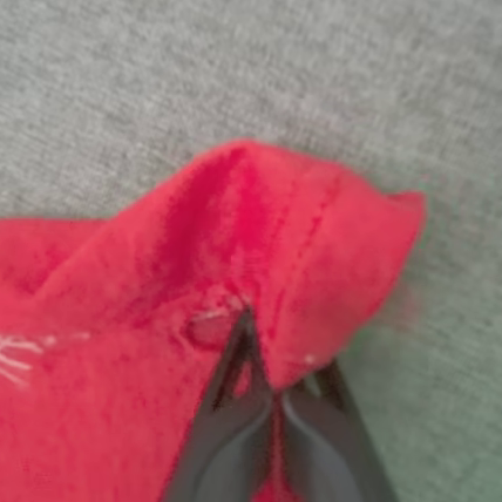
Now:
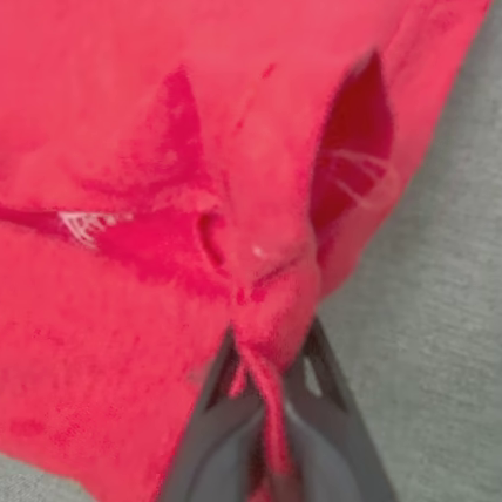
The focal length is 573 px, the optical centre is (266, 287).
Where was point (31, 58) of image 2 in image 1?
out of view
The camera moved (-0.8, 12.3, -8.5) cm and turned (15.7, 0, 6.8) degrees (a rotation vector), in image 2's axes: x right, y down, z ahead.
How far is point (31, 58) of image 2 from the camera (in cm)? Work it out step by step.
Same point in image 1: out of view, so can't triangulate
Depth ≈ 18.7 cm
